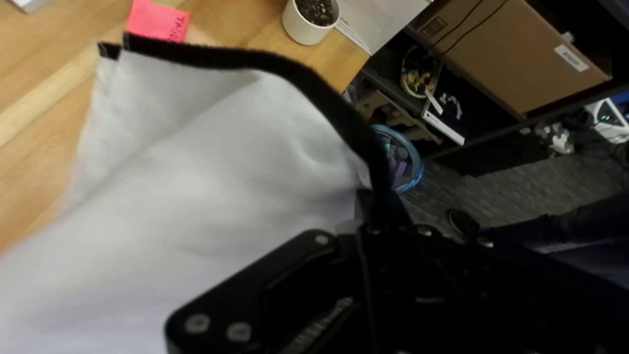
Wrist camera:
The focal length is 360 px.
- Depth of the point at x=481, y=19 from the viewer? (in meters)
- It's 1.075m away.
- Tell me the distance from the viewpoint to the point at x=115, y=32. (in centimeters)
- Somewhere near 46.3cm.
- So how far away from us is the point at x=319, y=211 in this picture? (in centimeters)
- Its depth is about 16.8cm.
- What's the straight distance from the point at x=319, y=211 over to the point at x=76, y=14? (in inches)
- 18.4in
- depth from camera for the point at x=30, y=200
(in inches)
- 15.5in, roughly.
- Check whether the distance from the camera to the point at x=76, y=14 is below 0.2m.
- nope
